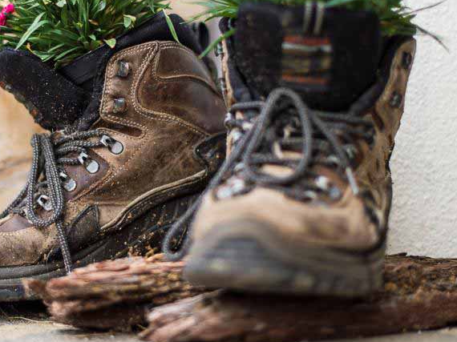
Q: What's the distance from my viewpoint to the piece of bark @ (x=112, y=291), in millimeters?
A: Depth: 744 millimetres.
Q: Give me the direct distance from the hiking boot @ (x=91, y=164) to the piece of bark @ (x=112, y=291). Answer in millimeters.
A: Best guess: 136 millimetres.
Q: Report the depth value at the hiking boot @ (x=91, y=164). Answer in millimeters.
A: About 849 millimetres from the camera.
